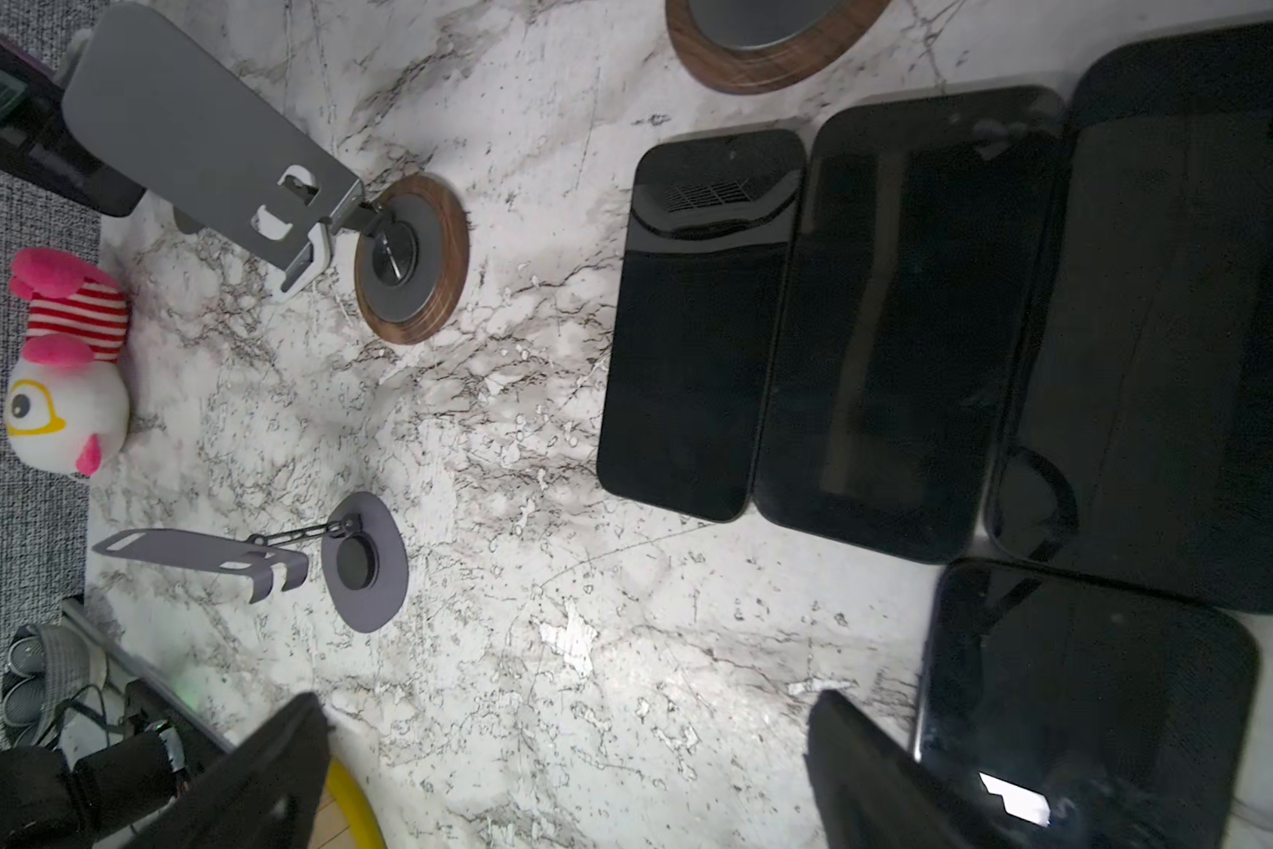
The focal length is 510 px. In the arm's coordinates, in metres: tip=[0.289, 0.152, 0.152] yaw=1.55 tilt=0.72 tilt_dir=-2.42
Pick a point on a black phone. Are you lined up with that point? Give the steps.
Black phone: at (713, 196)
Where the gripper would land if it went straight down: (725, 573)
Error right in the picture ≈ 0.001 m
Error up in the picture ≈ 0.146 m
Picture right, in the arm's axes = (cos(yaw), sin(yaw)) = (cos(1.55), sin(1.55)) = (0.021, 1.000)
Picture up, in the arm's axes = (-sin(yaw), cos(yaw)) = (-1.000, 0.021)
Move = error right · picture right + error up · picture up = 0.001 · (0.021, 1.000) + 0.146 · (-1.000, 0.021) = (-0.146, 0.004) m
Target = tip + move = (0.289, 0.152) + (-0.146, 0.004) = (0.143, 0.156) m
Distance to move = √((-0.146)² + 0.004²) = 0.146 m
Lined up (within 0.02 m)? 0.146 ≥ 0.02, so no
